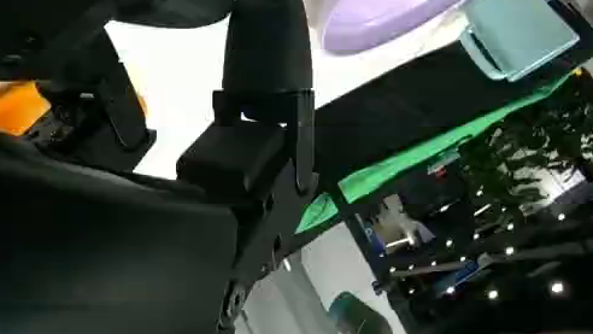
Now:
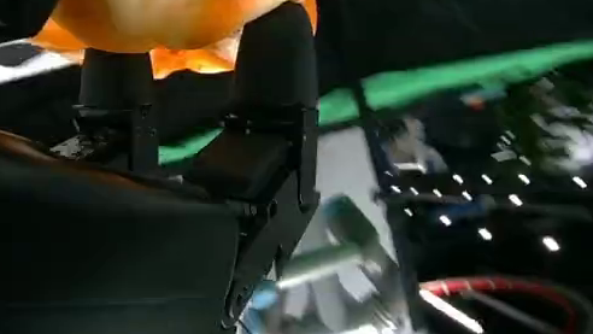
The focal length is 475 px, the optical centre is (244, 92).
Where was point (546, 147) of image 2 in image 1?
[520, 193]
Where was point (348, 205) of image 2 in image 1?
[353, 301]
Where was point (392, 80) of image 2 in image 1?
[362, 174]
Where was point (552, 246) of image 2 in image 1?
[561, 291]
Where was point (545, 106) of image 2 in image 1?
[506, 155]
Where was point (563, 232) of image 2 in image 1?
[565, 272]
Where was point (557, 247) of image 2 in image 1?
[565, 291]
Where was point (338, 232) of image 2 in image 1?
[350, 332]
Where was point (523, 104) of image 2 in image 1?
[485, 157]
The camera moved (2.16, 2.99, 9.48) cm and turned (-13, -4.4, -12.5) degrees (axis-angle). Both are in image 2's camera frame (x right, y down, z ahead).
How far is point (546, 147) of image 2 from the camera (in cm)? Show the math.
In image 1: (520, 193)
Lens distortion: small
Corrected for the turn = (520, 193) rotated by (13, 4.4, 12.5) degrees = (542, 148)
Shift in x = 542 - 546 = -4 px, too small to triangulate
Estimated depth ≈ 383.0 cm
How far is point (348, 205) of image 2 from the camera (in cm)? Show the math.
In image 1: (353, 301)
Lens distortion: small
Corrected for the turn = (353, 301) rotated by (13, 4.4, 12.5) degrees = (348, 206)
Shift in y = 206 - 205 = 1 px, too small to triangulate
Estimated depth ≈ 127.5 cm
